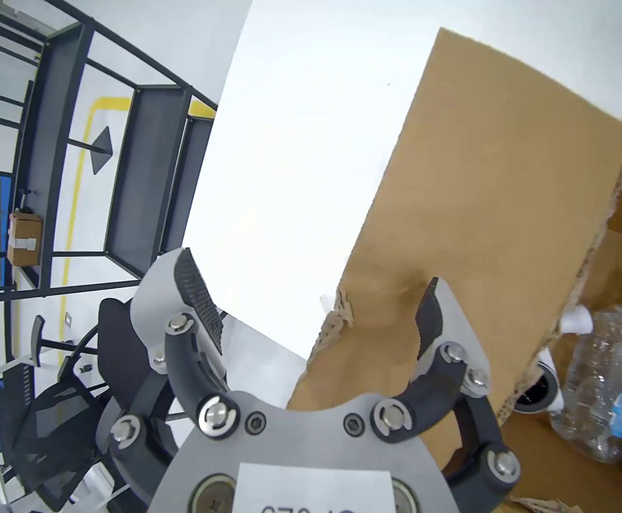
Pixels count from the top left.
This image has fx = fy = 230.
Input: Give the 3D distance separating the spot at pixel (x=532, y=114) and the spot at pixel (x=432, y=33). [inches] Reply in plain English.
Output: Around 10.2 inches.
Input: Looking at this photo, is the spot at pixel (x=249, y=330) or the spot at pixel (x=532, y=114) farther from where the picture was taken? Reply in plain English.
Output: That would be the spot at pixel (x=249, y=330).
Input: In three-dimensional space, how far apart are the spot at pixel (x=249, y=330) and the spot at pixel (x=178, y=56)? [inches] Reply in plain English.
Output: 65.7 inches or so.
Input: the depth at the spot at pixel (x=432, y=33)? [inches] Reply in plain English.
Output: The spot at pixel (x=432, y=33) sits about 10.8 inches away.
